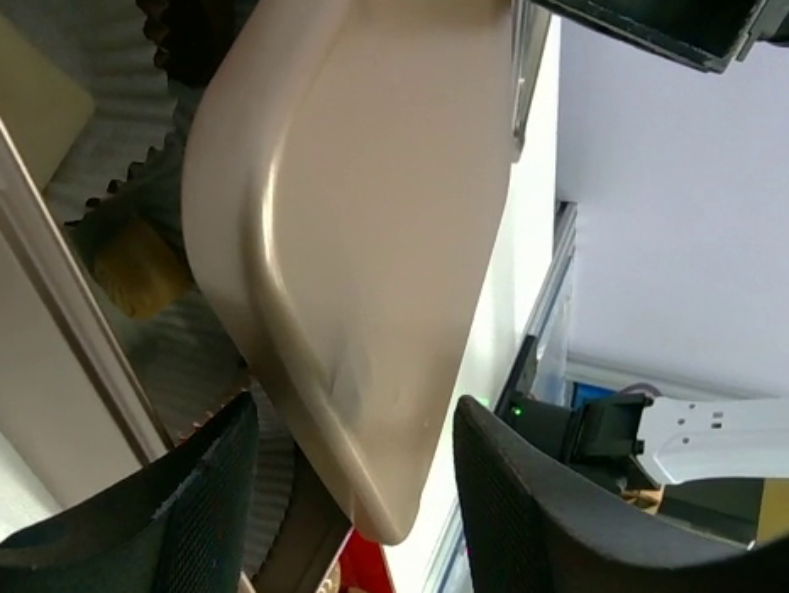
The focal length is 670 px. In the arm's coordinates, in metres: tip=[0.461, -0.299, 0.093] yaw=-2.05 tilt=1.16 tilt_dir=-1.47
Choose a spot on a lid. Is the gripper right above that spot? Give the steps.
Lid: pixel (349, 153)
Going straight down, the gripper lands at: (352, 408)
Error right in the picture ≈ -0.004 m
Error up in the picture ≈ 0.055 m
Picture right, in the arm's axes = (cos(yaw), sin(yaw)) = (cos(-2.05), sin(-2.05)) = (-0.461, -0.887)
Picture up, in the arm's axes = (-sin(yaw), cos(yaw)) = (0.887, -0.461)
Move = error right · picture right + error up · picture up = -0.004 · (-0.461, -0.887) + 0.055 · (0.887, -0.461) = (0.051, -0.022) m
Target = tip + move = (0.461, -0.299) + (0.051, -0.022) = (0.512, -0.321) m
Distance to move = √(0.051² + (-0.022)²) = 0.056 m
Lined up (within 0.02 m)? 0.056 ≥ 0.02, so no
